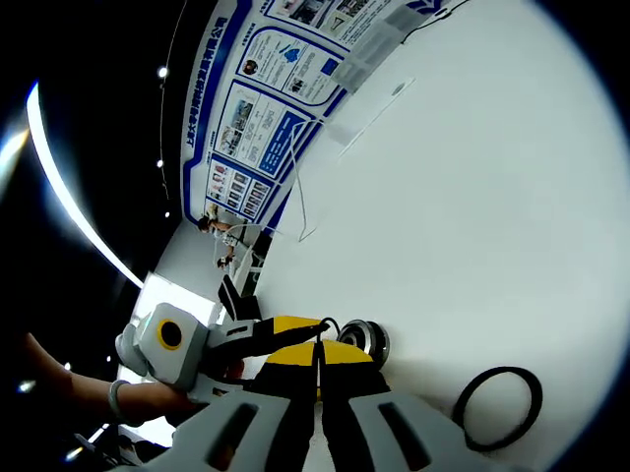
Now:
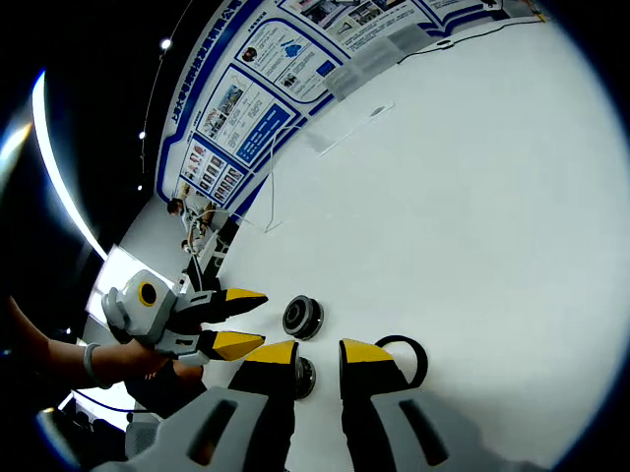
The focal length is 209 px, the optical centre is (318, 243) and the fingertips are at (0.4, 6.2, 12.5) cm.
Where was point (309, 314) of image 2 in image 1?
[372, 344]
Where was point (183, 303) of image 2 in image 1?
[218, 337]
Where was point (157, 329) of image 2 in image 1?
[186, 377]
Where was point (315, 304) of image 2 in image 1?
[377, 329]
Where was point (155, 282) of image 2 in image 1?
[179, 318]
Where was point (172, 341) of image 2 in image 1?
[208, 390]
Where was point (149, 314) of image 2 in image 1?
[174, 359]
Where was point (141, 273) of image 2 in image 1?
[161, 309]
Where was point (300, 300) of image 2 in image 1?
[356, 325]
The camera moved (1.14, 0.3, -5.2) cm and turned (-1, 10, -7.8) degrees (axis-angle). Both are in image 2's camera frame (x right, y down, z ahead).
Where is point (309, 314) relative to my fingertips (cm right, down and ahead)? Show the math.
Match in image 1: (372, 344)
Lens distortion: too large to triangulate
Estimated depth ≈ 17.8 cm
Right of the camera ≈ -0.8 cm
Down from the camera ≈ 6.4 cm
Offset = (right, down, depth) − fingertips = (-0.8, 6.4, 17.8) − (0.4, 6.2, 12.5) = (-1.2, 0.2, 5.3) cm
Would closing now pinch that exact spot? no
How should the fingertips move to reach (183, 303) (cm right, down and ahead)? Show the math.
Match in image 1: (218, 337)
Lens distortion: too large to triangulate
Estimated depth ≈ 20.5 cm
Right of the camera ≈ -16.2 cm
Down from the camera ≈ 7.2 cm
Offset = (right, down, depth) − fingertips = (-16.2, 7.2, 20.5) − (0.4, 6.2, 12.5) = (-16.6, 1.0, 8.0) cm
Would closing now pinch that exact spot? no
